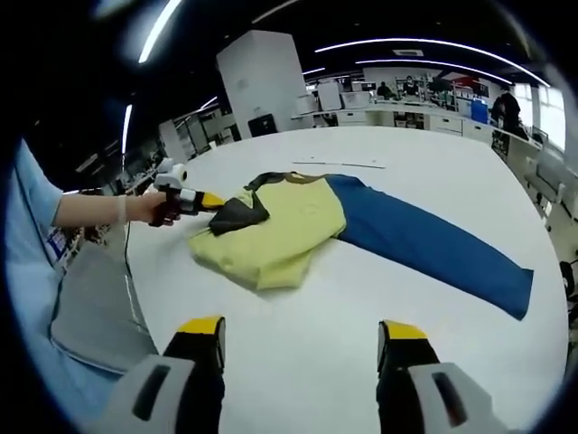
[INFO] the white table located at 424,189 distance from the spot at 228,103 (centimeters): 354
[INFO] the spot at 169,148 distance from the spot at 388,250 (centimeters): 645
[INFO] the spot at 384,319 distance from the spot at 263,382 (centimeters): 13
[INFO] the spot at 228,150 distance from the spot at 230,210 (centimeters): 107
